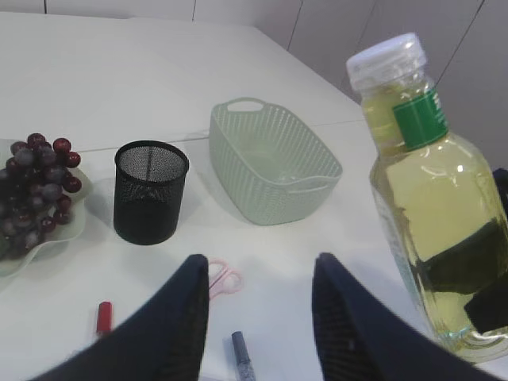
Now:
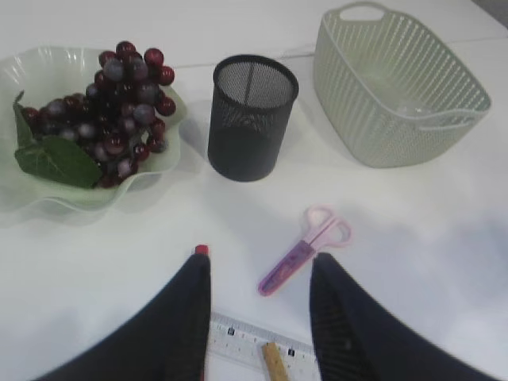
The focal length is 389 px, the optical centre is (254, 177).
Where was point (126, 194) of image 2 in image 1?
[32, 263]
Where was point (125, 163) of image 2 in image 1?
[33, 234]
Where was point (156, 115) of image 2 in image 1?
[63, 192]
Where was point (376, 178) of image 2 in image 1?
[263, 235]
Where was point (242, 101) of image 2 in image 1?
[143, 177]
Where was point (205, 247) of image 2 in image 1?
[109, 303]
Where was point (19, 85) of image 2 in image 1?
out of view
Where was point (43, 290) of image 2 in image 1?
out of view
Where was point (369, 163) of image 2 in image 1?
[257, 223]
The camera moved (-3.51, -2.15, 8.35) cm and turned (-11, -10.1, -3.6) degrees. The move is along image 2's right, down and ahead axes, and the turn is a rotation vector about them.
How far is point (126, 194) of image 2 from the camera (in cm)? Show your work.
In image 1: (32, 263)
Lens distortion: small
With the camera's turn undone = (32, 263) rotated by (11, 10.1, 3.6) degrees = (117, 173)
Disparity in y = 173 - 194 = -21 px
Pixels from centre = 173 - 177 = -4 px
Depth = (focal length * move down - pixels from centre * move ahead) / disparity = (389 * (-2.15) - (-4) * 8.35) / (-21) = (-836.35 - (-33.4)) / (-21) = -802.95 / (-21) = 38.2 cm
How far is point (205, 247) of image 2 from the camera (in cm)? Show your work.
In image 1: (109, 303)
Lens distortion: small
With the camera's turn undone = (109, 303) rotated by (11, 10.1, 3.6) degrees = (182, 214)
Disparity in y = 214 - 247 = -33 px
Pixels from centre = 214 - 177 = 37 px
Depth = (focal length * move down - pixels from centre * move ahead) / disparity = (389 * (-2.15) - 37 * 8.35) / (-33) = (-836.35 - 308.95) / (-33) = -1145.3 / (-33) = 34.7 cm
